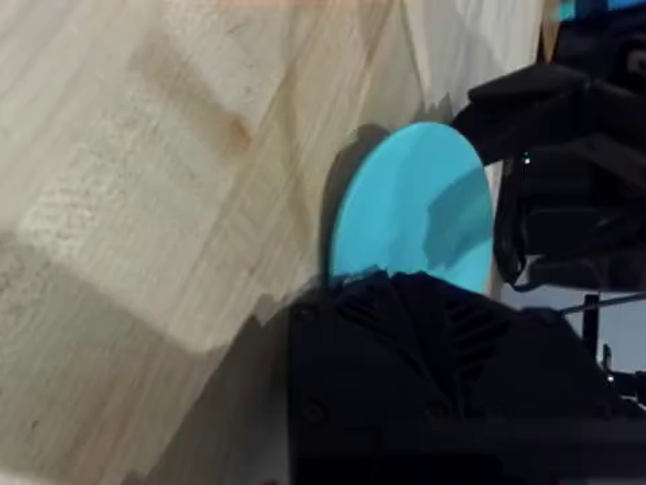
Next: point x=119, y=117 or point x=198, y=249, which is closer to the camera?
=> Point x=119, y=117.
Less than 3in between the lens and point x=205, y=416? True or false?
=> False.
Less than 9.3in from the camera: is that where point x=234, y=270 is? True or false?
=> True.
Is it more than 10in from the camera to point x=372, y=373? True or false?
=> False.
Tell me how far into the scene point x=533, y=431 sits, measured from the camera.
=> 4.3in.
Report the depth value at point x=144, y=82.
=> 4.7in.
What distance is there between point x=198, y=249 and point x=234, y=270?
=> 0.7in.
